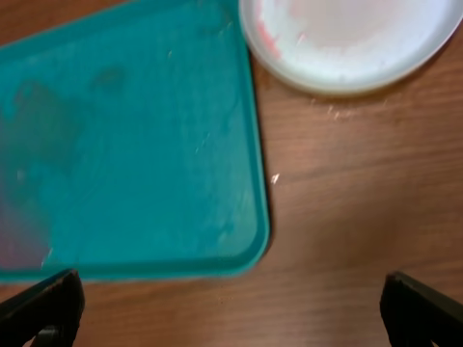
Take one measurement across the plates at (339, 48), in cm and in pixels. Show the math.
Physical span: about 15.3 cm
Edge pixels: (251, 48), (440, 48)
Span in the image = 440 - 251 = 189 px
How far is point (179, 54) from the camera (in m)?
0.34
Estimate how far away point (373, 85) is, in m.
0.26
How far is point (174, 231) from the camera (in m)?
0.34
